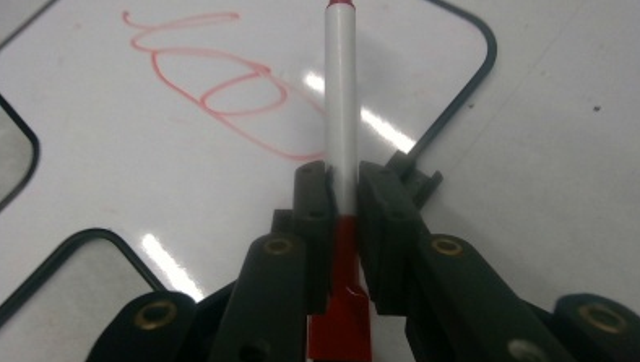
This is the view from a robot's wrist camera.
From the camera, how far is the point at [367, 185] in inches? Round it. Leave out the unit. 4
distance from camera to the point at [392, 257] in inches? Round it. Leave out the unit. 3
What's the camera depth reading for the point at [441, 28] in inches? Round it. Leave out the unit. 6
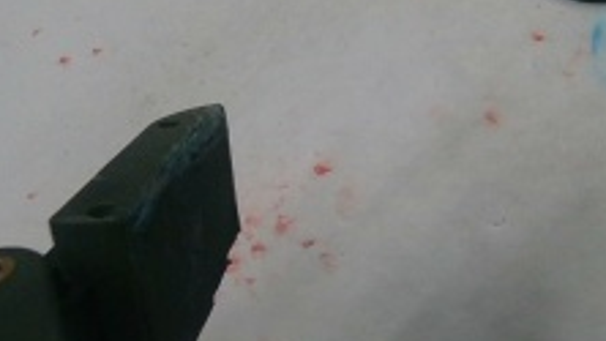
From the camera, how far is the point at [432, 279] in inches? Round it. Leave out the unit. 5
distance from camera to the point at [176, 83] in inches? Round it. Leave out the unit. 8
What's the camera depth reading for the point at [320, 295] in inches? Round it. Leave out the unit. 5
